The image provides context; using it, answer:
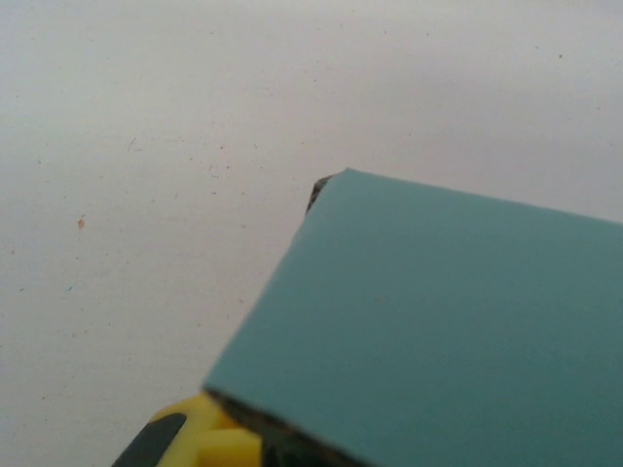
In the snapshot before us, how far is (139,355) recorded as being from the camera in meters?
0.12

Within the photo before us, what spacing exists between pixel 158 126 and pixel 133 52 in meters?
0.04

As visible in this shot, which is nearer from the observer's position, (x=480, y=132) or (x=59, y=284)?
(x=59, y=284)

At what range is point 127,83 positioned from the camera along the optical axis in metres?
0.16

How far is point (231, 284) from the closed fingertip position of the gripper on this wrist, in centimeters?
5.2

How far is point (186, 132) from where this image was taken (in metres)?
0.15

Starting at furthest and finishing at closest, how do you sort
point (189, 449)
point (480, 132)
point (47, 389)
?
point (480, 132)
point (47, 389)
point (189, 449)

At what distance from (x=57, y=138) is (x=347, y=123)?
0.12 metres

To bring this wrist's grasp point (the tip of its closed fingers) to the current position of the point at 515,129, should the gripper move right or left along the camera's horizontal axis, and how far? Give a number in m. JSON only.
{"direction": "right", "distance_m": 0.084}

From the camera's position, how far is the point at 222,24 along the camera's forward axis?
0.564 ft

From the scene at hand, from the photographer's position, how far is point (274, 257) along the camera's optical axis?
13.6cm

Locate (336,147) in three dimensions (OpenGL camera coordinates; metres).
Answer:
(0.011, 0.034, -0.152)

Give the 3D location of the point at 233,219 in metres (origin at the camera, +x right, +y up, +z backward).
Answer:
(-0.028, 0.005, -0.141)

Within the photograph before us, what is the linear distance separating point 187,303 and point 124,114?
84mm

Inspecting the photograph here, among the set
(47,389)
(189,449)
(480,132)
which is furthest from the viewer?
(480,132)

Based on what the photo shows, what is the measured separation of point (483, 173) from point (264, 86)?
0.316ft

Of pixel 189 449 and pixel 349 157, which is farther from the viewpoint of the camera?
pixel 349 157

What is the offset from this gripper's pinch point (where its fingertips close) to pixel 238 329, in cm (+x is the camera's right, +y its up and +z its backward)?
(-2.4, 0.5, -2.4)

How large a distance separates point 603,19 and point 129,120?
0.717 feet

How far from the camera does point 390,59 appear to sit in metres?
0.17

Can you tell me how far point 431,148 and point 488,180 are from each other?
0.03 meters

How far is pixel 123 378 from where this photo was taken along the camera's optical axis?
122mm

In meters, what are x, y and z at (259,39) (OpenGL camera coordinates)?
(-0.022, 0.087, -0.170)

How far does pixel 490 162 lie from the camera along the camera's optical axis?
0.495 feet

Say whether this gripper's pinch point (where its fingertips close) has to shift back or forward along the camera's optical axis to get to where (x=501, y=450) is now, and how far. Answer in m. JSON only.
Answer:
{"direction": "back", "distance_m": 0.039}

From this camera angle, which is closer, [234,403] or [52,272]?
[234,403]

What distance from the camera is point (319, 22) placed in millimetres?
173
